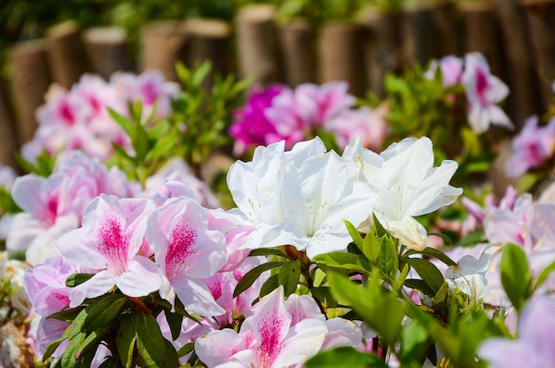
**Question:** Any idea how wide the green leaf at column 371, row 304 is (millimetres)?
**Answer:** ~18 mm

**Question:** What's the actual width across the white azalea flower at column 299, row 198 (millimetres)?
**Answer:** ~89 mm

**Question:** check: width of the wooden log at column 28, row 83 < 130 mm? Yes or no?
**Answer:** Yes

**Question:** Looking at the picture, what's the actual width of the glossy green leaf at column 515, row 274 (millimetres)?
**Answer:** ~16 mm

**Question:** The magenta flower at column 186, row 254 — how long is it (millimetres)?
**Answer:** ~72 mm

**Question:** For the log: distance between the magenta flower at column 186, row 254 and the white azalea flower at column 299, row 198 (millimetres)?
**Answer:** ~77 mm

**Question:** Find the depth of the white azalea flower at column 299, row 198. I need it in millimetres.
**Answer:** ~788 mm

